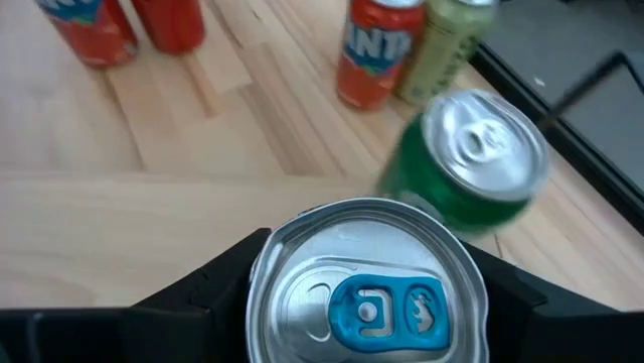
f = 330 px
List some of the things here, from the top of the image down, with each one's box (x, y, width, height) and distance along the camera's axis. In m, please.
red soda can: [337, 0, 88, 110]; 0.266 m
red soda can: [37, 0, 101, 67]; 0.313 m
red soda can: [132, 0, 73, 54]; 0.336 m
green soda can: [395, 0, 103, 105]; 0.274 m
green soda can: [375, 90, 174, 151]; 0.130 m

